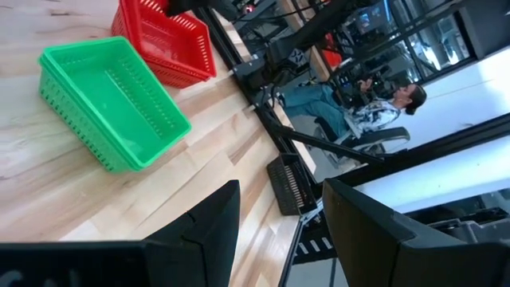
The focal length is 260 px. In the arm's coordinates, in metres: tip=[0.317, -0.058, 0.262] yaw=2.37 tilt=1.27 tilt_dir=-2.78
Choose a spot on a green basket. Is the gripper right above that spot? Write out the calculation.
Green basket: pixel (101, 90)
Spot straight below the gripper: (26, 281)
Error right in the image ≈ -0.034 m (measured parallel to the ground, though from here the point appears right of the landing spot)
Error up in the image ≈ 0.232 m
Image right, in the arm's axes = (cos(yaw), sin(yaw)) = (cos(2.37), sin(2.37)) = (-0.717, 0.697)
Image up, in the arm's axes = (-sin(yaw), cos(yaw)) = (-0.697, -0.717)
Move = error right × image right + error up × image up = -0.034 × (-0.717, 0.697) + 0.232 × (-0.697, -0.717) = (-0.137, -0.190) m
New position = tip + move = (0.317, -0.058) + (-0.137, -0.190) = (0.180, -0.248) m
Distance to move = √((-0.137)² + (-0.190)²) = 0.234 m
Lined up (within 0.02 m)? 0.234 ≥ 0.02, so no
